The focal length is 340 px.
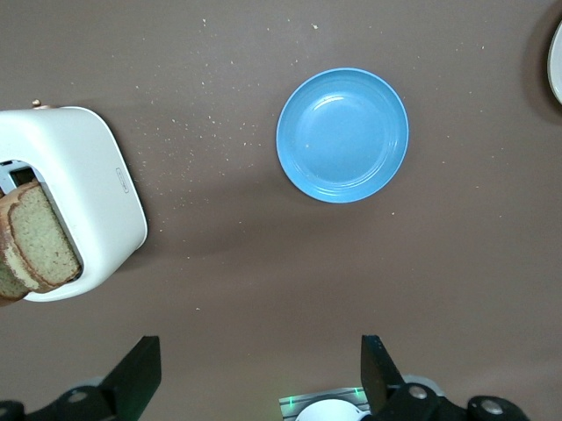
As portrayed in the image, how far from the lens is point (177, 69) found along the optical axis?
19.14 inches

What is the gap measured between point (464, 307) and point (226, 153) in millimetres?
521

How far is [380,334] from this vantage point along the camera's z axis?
64.8 cm

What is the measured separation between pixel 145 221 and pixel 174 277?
0.379 feet

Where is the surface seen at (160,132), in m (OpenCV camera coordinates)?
(-0.187, -0.123, 0.511)

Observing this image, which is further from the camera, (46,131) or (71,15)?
(71,15)

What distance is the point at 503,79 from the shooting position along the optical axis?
0.515m

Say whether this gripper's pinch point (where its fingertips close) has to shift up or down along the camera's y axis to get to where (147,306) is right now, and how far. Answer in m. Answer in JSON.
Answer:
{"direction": "down", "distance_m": 0.102}

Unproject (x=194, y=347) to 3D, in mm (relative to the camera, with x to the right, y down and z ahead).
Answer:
(-168, 250, 635)

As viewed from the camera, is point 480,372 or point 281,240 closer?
point 281,240

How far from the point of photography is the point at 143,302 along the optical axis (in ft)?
1.964

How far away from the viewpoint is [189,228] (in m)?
0.561

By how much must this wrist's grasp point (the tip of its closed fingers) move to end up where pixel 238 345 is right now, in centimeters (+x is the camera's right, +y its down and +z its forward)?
(-7.6, 18.4, 47.4)

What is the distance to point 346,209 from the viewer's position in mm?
566

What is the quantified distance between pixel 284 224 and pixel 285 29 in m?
0.294

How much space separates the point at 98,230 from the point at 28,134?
12.4 centimetres

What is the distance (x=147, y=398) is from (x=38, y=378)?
68.8 centimetres

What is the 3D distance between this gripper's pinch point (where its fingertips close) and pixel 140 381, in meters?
0.057

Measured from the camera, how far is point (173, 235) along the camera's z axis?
563mm

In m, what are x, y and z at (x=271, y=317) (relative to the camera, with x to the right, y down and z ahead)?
(-0.023, 0.188, 0.623)

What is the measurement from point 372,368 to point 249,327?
0.530m

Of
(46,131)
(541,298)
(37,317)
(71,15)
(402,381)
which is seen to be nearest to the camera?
(402,381)

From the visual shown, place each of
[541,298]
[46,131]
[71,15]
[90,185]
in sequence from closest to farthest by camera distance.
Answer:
[46,131], [90,185], [71,15], [541,298]

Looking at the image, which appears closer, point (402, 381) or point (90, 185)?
point (402, 381)

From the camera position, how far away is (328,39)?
485mm

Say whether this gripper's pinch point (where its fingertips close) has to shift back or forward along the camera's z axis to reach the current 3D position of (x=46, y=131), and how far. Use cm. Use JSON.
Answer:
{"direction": "forward", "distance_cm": 20.0}

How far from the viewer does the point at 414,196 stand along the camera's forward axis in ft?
1.856
